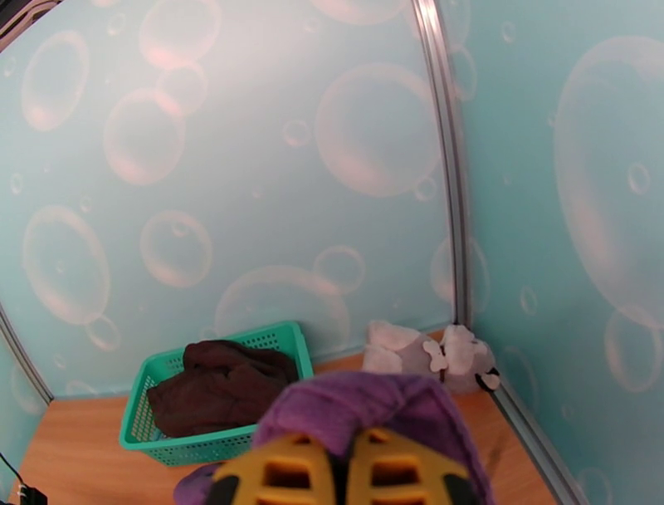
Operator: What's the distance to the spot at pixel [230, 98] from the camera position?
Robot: 52.4 cm
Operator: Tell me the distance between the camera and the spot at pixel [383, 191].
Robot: 62.6 cm
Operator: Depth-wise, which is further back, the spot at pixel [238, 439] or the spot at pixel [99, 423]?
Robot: the spot at pixel [99, 423]
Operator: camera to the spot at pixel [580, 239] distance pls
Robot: 34.0 cm
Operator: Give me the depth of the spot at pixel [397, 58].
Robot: 53.0 cm
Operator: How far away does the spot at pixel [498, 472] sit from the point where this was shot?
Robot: 38.3 cm
